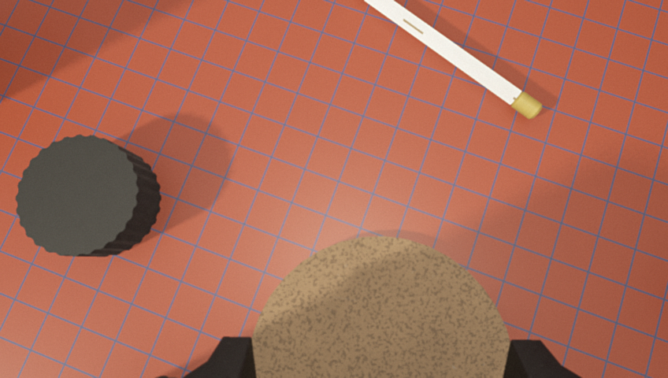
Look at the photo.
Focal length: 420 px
- Checking: how far is the pencil near x=459, y=57 from my camera right now? Roughly is fine. Use a full sentence.
- From the look of it, the pencil near x=459, y=57 is 17 cm from the camera.
- Tell me the distance between the camera and the cap near x=87, y=198. Roughly is fine. Use a full sentence.
- From the look of it, the cap near x=87, y=198 is 15 cm from the camera.
- Give me the depth of the coaster near x=380, y=316. Roughly is fine. Use a full sentence.
- From the viewpoint of this photo, the coaster near x=380, y=316 is 16 cm away.
- Tell me the distance from the viewpoint to the spot at x=310, y=165. Roughly is fine. Use a full sentence.
- The estimated depth of the spot at x=310, y=165 from the camera is 18 cm.
- What is the Euclidean distance between the cap near x=87, y=198 and the spot at x=654, y=271? Roughly is fine. Use a full sentence.
- The direct distance between the cap near x=87, y=198 and the spot at x=654, y=271 works out to 22 cm.
- What's the range from the camera to the spot at x=619, y=216? Roughly is fine. Use a full sentence.
- The camera sees the spot at x=619, y=216 at a depth of 17 cm.
